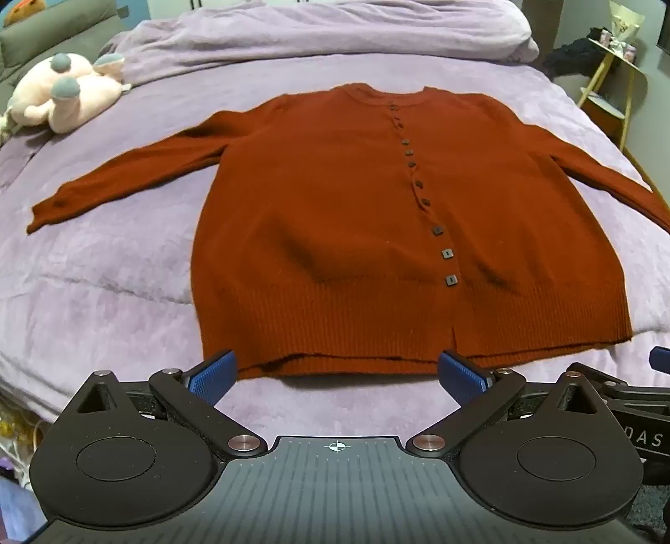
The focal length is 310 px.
Can you tell how far the rust-red buttoned cardigan near (335, 217) is from the camera?
(A) 1397 millimetres
(B) 647 millimetres
(C) 3015 millimetres
(D) 300 millimetres

D

Tell me if the surface at (469, 126) is farther away than the purple bedspread near (104, 259).
(A) No
(B) Yes

B

The surface at (276, 379) or the surface at (202, 91), which one's closer?
(A) the surface at (276, 379)
(B) the surface at (202, 91)

A

Camera-to-bunched purple duvet near (327, 29) range?
(A) 656 millimetres
(B) 376 millimetres
(C) 1142 millimetres

A

I want to know how far the surface at (497, 268) is from the surface at (202, 91).
(A) 1255 millimetres
(B) 696 millimetres

B

How far off is the surface at (239, 175) from whoever took this picture?
(A) 228 millimetres
(B) 345 millimetres
(C) 521 millimetres
(D) 151 millimetres

B

